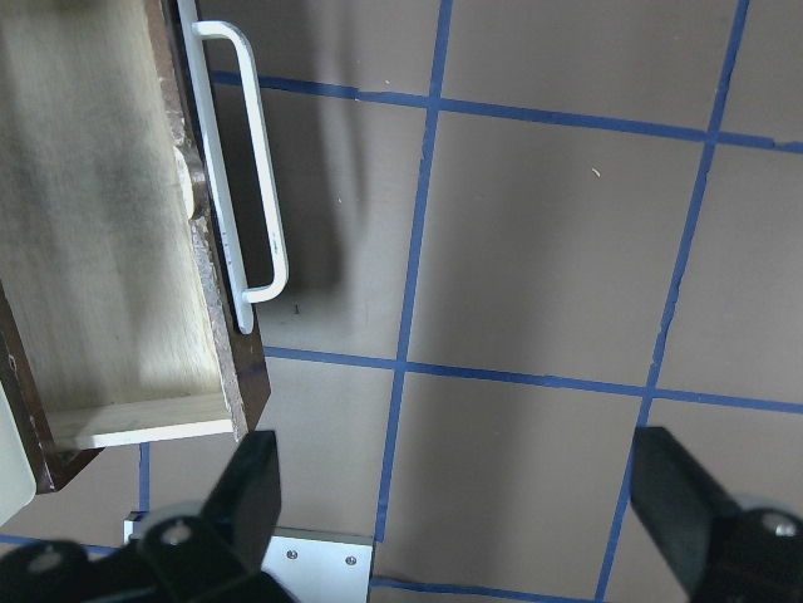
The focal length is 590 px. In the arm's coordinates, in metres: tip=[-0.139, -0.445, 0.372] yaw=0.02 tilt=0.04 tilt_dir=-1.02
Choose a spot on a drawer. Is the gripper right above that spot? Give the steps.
Drawer: at (127, 348)
Going straight down, the gripper lands at: (426, 245)
Error right in the picture: about -0.215 m
Error up in the picture: about -0.053 m
Picture right, in the arm's axes = (cos(yaw), sin(yaw)) = (cos(0.02), sin(0.02)) = (1.000, 0.020)
Picture up, in the arm's axes = (-sin(yaw), cos(yaw)) = (-0.020, 1.000)
Move = error right * picture right + error up * picture up = -0.215 * (1.000, 0.020) + (-0.053) * (-0.020, 1.000) = (-0.214, -0.057) m
Target = tip + move = (-0.139, -0.445) + (-0.214, -0.057) = (-0.353, -0.502) m
Length of the move = sqrt((-0.214)^2 + (-0.057)^2) = 0.221 m
Lined up (within 0.02 m)? 0.221 >= 0.02, so no
